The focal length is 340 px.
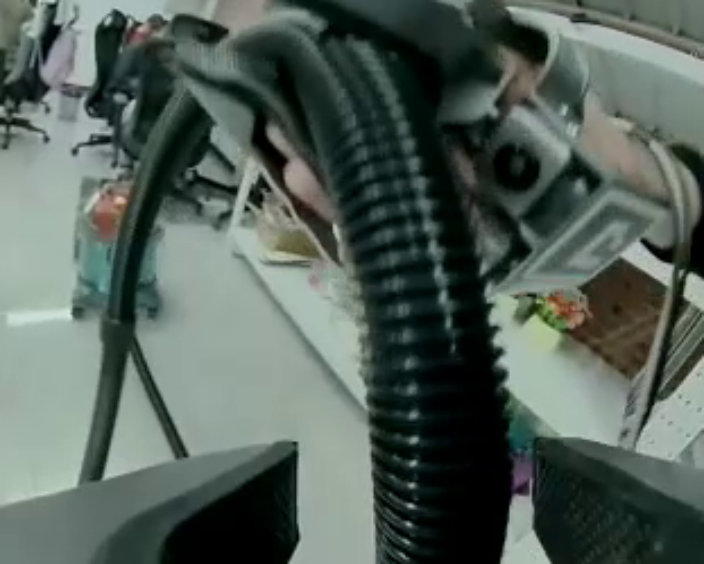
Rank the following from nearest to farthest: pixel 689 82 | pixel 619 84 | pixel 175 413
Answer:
pixel 689 82, pixel 619 84, pixel 175 413

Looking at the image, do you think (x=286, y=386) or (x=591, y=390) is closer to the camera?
(x=591, y=390)

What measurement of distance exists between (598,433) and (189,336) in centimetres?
146.5

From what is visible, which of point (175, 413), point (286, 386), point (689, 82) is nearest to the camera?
point (689, 82)

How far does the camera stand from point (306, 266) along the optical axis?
72.63 inches

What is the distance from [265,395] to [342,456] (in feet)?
1.194

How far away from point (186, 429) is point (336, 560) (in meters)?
0.597

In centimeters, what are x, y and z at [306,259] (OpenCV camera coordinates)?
(-25.0, -12.4, 190.2)

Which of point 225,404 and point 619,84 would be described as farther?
point 225,404

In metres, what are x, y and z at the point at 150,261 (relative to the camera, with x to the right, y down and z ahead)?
(-0.833, -0.080, 1.362)

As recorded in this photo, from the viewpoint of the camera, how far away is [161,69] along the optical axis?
1604mm

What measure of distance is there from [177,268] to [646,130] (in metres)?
2.199

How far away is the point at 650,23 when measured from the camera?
2.684 feet

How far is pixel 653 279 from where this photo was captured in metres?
0.986

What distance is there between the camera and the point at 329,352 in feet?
4.469

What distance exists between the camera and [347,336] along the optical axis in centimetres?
139.7

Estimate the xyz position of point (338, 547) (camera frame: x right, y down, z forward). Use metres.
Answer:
(-0.067, 0.755, 0.853)

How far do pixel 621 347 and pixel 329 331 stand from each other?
3.948 feet

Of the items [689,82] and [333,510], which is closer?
[689,82]

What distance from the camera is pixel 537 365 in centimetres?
89.0

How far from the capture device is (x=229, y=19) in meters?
3.874

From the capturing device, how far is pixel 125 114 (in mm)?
1732

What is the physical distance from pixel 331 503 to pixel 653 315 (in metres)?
1.333
